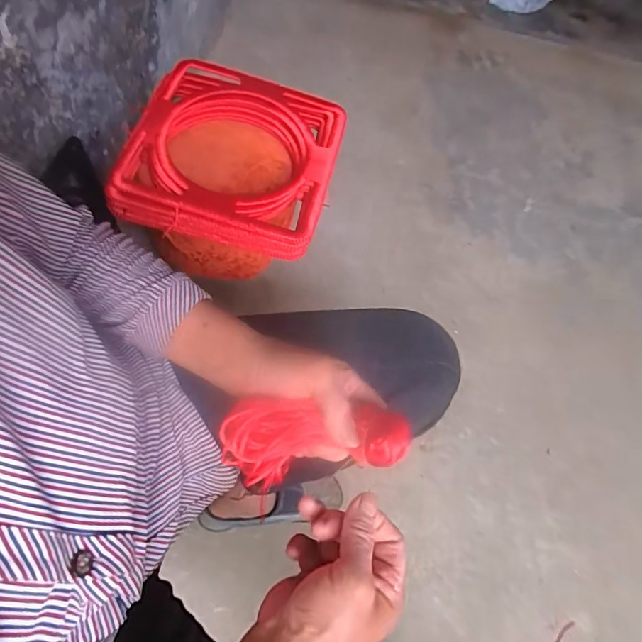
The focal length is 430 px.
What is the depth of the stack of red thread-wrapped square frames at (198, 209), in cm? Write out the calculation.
Endpoints: (131, 131), (328, 187)
Physical size ≈ 35.5 cm
Size in pixels = √((328 − 131)² + (187 − 131)²) = 205 px
Distance = focal length × physical size / size in pixels = 430 × 35.5 / 205 = 74.5 cm
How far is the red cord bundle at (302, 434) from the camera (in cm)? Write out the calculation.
Endpoints: (219, 443), (411, 443)
Physical size ≈ 14.3 cm
Size in pixels = 411 − 219 = 192 px
Distance = focal length × physical size / size in pixels = 430 × 14.3 / 192 = 32.0 cm
